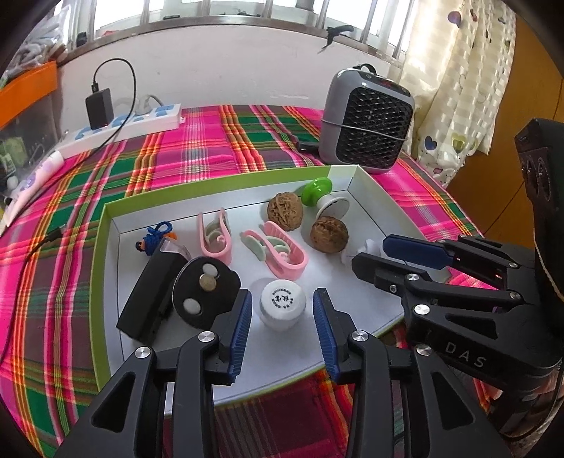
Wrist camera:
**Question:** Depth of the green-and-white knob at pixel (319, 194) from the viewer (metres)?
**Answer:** 0.183 m.

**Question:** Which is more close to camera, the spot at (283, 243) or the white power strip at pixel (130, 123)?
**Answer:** The spot at (283, 243).

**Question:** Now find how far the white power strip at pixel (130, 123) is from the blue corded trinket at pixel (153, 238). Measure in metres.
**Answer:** 0.265 m.

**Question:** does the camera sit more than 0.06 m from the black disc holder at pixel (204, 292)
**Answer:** Yes.

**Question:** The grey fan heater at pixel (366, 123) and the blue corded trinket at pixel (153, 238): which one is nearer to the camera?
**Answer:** The blue corded trinket.

